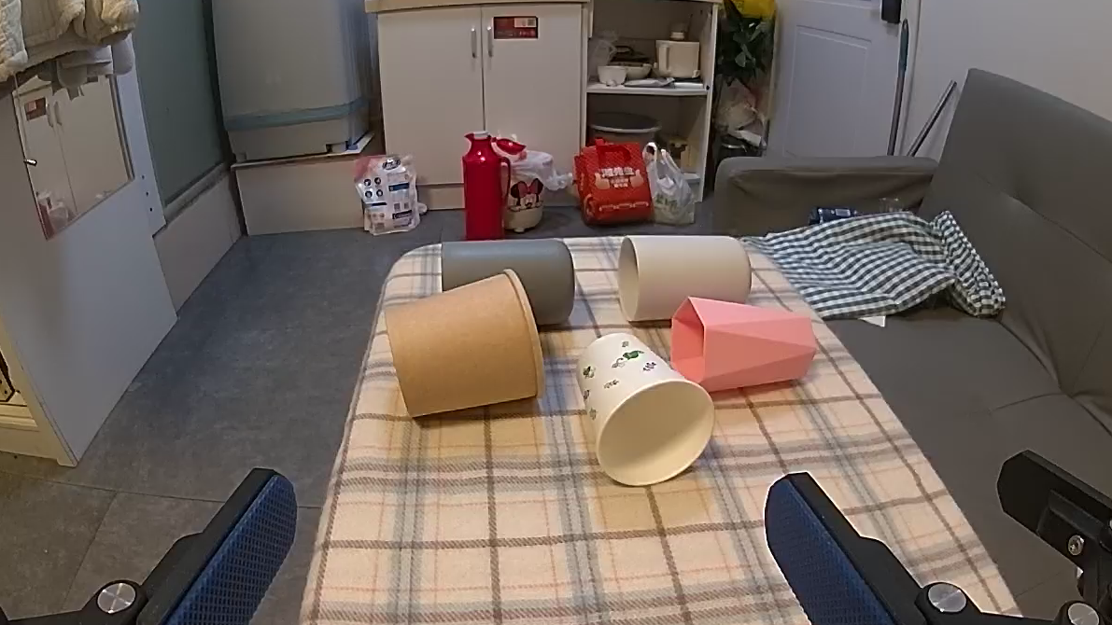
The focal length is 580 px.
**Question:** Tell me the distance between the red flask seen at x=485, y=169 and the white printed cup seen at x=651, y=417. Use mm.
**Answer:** 1474 millimetres

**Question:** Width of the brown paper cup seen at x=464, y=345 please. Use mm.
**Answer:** 89 millimetres

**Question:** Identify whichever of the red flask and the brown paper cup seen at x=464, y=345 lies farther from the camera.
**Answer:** The red flask

